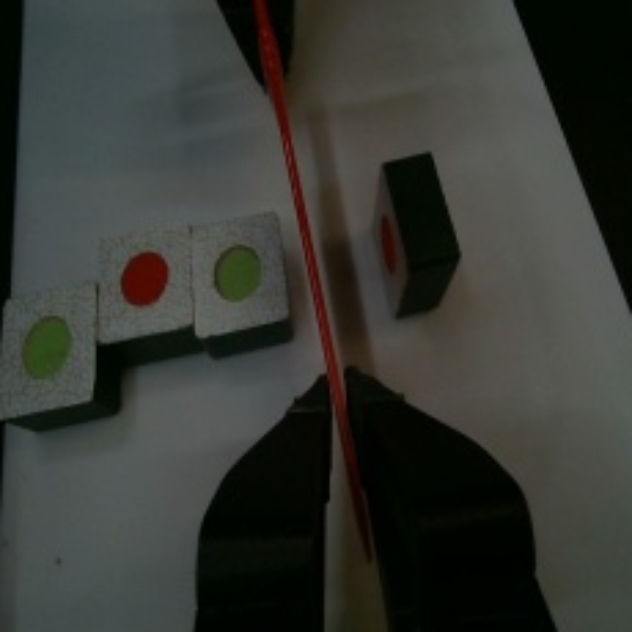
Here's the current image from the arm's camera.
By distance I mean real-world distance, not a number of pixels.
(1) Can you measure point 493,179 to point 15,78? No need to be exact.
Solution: 218mm
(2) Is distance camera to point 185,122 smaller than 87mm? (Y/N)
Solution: N
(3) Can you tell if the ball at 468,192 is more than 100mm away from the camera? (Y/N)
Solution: no ball visible
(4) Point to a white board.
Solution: 144,138
